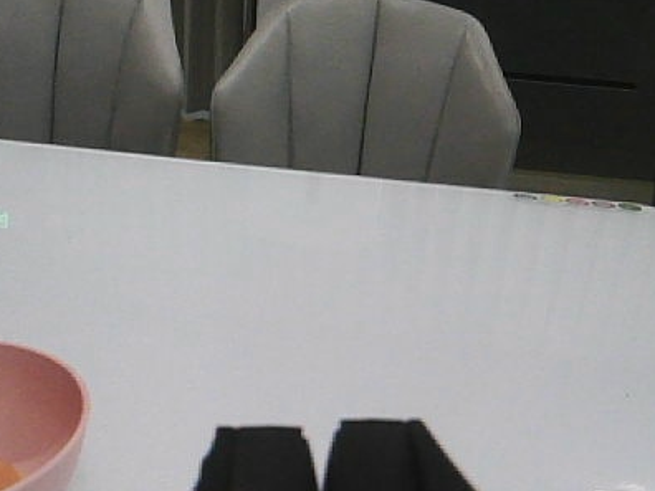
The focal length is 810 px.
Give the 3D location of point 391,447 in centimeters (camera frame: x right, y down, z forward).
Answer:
(0.9, 2.8, 11.1)

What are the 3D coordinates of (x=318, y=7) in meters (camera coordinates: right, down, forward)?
(-0.015, -0.385, 1.331)

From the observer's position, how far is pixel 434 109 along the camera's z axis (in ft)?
4.267

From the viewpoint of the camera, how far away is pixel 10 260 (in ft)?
2.051

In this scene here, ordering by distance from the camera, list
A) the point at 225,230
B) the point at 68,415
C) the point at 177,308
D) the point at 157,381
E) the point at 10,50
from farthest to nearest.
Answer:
the point at 10,50 > the point at 225,230 > the point at 177,308 > the point at 157,381 > the point at 68,415

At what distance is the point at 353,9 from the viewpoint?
133.7 centimetres

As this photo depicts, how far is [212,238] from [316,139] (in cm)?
65.8

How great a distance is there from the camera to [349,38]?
1.332 m

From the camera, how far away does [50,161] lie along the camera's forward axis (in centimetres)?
86.6

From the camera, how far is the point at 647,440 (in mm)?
484

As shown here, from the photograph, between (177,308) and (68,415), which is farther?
(177,308)

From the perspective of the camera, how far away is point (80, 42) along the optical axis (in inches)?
53.82

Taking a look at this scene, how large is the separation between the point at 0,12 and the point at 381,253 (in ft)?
3.134

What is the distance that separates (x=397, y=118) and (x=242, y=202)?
0.583 meters

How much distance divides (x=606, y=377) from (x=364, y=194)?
14.59 inches

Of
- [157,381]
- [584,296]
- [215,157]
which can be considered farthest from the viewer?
[215,157]

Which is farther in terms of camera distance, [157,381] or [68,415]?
[157,381]

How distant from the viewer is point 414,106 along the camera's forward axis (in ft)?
4.307

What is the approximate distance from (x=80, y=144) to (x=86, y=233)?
29.61 inches

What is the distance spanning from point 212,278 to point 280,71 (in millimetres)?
730

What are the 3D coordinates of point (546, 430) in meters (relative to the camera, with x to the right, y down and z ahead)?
(0.129, 0.109, 0.483)

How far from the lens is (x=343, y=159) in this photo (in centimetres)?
135.2
